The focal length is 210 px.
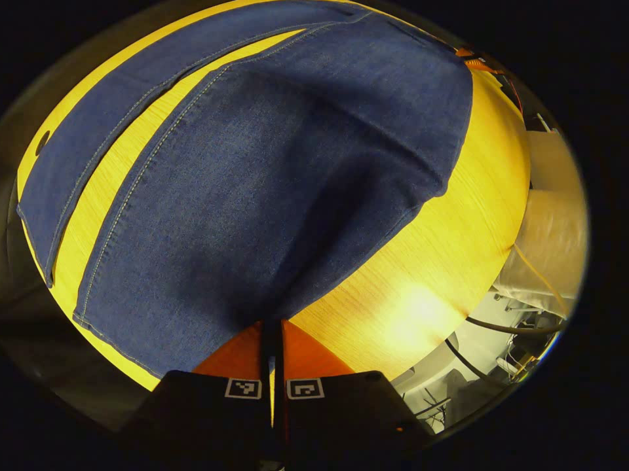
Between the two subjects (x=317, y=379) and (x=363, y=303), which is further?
(x=363, y=303)

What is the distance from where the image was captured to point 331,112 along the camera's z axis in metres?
0.12

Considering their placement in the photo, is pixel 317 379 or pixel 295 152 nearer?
pixel 317 379

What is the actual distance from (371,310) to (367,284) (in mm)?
25

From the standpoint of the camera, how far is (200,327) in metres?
0.12

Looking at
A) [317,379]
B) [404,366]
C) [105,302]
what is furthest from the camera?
[404,366]

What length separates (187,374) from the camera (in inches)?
2.13

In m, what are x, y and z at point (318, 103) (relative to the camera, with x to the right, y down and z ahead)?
(0.007, -0.102, 0.117)

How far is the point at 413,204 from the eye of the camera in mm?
131

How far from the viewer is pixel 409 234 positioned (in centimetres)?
14.0

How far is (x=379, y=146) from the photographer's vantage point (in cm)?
12.5

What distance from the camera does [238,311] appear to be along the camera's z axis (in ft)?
0.41

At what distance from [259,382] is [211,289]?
81 mm

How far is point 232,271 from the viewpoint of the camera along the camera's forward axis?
0.398 feet

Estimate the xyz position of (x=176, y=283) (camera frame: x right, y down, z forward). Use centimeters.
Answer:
(-9.3, 3.8, 11.7)

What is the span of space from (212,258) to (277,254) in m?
0.04

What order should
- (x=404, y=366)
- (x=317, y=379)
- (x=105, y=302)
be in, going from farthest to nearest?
(x=404, y=366) → (x=105, y=302) → (x=317, y=379)

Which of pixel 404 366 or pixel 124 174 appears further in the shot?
pixel 404 366

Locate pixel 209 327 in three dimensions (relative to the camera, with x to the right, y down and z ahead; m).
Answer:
(-0.072, 0.075, 0.122)

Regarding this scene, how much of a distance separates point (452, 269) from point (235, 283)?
6.79 inches

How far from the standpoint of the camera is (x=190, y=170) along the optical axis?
11.2cm

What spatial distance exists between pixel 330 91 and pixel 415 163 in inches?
3.24

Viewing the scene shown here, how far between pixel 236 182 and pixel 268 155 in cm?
2.8
